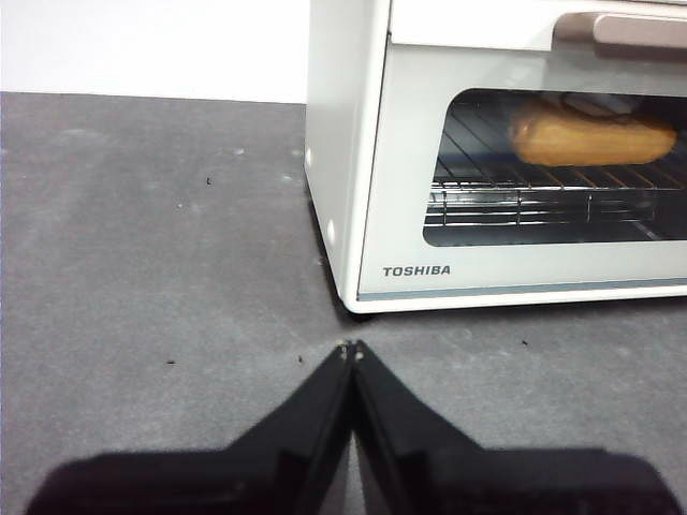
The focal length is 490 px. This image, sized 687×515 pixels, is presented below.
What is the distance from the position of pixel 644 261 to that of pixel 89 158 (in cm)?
49.9

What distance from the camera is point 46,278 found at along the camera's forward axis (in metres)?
0.331

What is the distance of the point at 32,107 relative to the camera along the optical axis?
60.9cm

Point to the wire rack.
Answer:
(536, 192)

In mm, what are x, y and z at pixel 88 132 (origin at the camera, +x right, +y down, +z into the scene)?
(-298, -143, 555)

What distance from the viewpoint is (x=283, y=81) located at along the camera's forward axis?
697 mm

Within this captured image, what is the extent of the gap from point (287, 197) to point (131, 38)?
1.209ft

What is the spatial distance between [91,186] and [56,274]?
14.0cm

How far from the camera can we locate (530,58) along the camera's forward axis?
0.724 feet

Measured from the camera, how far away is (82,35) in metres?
0.630

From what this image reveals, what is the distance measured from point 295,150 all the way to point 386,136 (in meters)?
0.347

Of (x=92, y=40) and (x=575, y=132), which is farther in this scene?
(x=92, y=40)

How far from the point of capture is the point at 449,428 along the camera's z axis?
84mm

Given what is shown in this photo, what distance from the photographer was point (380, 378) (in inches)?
4.12

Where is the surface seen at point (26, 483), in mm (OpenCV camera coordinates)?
(-143, 99, 213)

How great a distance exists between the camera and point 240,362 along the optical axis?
284 mm

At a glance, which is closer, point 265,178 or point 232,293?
point 232,293

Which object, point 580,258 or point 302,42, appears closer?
point 580,258
